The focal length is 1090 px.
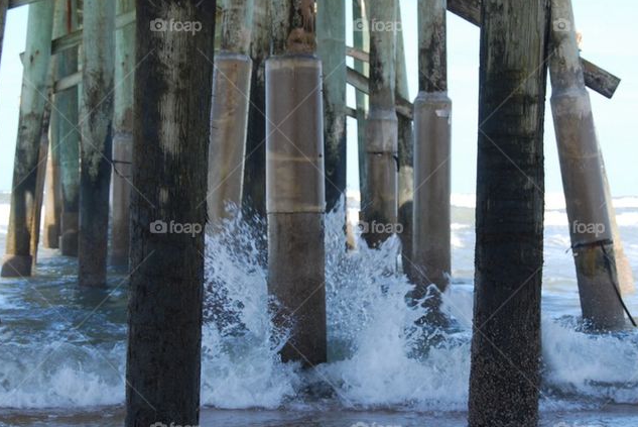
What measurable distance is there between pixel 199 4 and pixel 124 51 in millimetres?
11900

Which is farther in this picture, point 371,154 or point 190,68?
point 371,154

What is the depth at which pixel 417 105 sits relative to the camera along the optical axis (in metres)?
10.8

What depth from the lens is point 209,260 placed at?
361 inches

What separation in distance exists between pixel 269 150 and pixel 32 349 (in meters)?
2.84

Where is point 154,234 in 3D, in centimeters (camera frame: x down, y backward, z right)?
(8, -407, -61)

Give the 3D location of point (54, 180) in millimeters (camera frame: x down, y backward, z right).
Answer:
(-702, -23377, -5603)

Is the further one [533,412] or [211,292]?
[211,292]

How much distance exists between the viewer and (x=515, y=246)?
4.38 metres

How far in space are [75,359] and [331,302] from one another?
2.65 meters

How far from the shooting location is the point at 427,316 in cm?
1152

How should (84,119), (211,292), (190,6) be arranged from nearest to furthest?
(190,6), (211,292), (84,119)

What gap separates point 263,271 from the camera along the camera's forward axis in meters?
9.69

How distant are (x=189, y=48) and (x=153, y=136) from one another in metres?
0.35

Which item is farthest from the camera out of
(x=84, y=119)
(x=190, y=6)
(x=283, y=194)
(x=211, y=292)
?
(x=84, y=119)

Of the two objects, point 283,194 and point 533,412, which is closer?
point 533,412

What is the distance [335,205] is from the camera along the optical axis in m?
12.0

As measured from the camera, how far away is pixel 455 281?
18.5 meters

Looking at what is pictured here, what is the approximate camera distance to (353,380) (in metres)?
7.88

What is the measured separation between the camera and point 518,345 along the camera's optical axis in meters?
4.38

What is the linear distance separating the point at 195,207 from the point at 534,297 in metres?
1.42

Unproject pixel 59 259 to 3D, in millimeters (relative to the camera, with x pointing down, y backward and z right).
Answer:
(848, -20007, -4717)

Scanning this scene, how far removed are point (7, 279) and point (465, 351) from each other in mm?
9197
